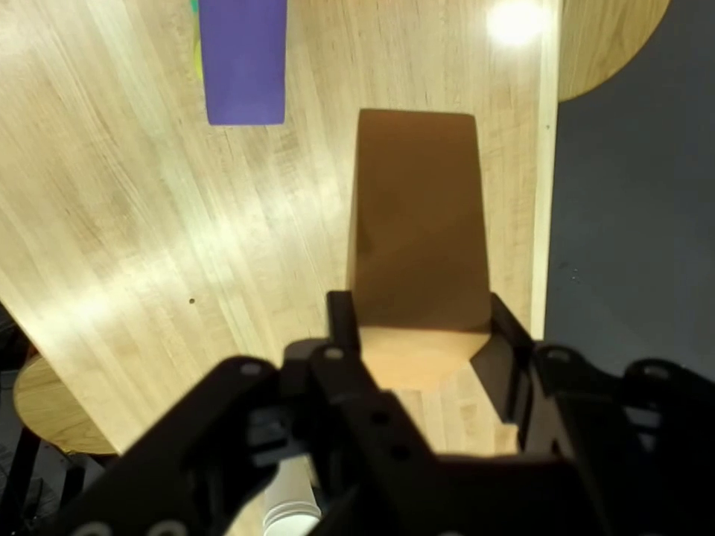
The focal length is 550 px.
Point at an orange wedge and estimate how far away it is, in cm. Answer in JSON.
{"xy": [420, 223], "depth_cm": 16.3}
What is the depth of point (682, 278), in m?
2.05
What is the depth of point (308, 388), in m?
0.12
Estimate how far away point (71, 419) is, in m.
1.10
